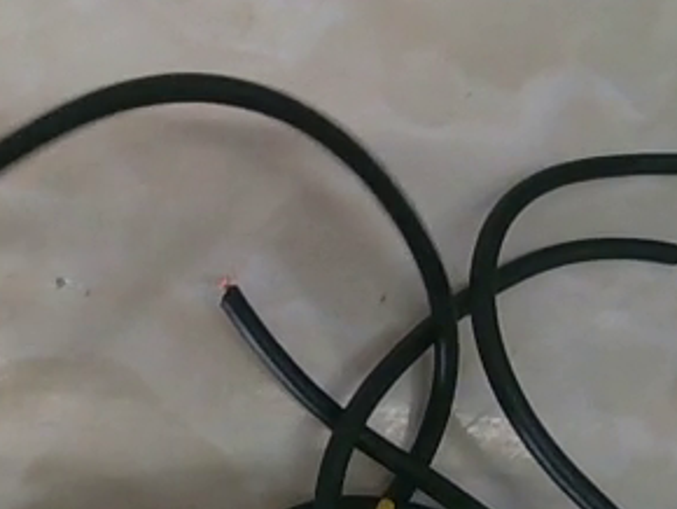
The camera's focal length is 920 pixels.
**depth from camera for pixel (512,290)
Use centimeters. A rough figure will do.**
approximately 13cm

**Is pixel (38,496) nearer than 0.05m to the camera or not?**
nope

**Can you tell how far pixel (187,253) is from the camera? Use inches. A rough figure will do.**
approximately 5in

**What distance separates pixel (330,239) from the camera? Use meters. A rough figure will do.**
approximately 0.13m

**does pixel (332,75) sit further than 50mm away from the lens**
yep

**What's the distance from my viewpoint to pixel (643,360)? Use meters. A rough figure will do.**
approximately 0.14m

